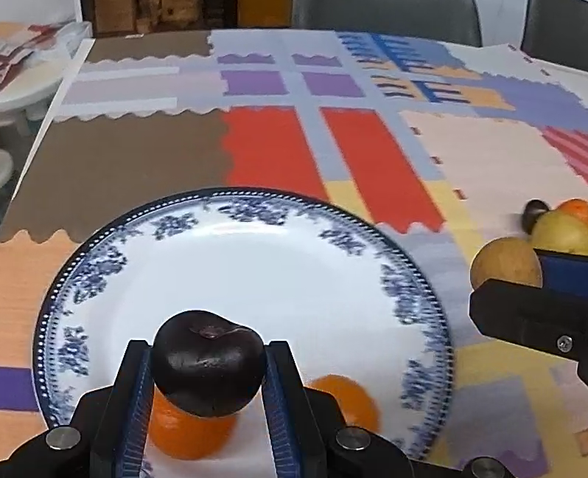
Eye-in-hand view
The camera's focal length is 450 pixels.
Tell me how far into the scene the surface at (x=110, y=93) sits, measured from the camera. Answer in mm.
Close to 428 millimetres.
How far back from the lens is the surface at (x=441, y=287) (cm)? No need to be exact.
It's roughly 28 centimetres from the lens.
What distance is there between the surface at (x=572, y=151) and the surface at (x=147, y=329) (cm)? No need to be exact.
About 50 centimetres.
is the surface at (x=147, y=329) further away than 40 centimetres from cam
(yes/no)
no
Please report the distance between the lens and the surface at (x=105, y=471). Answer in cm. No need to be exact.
About 7 centimetres.
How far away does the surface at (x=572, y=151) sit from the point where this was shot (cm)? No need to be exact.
Maybe 46 centimetres.
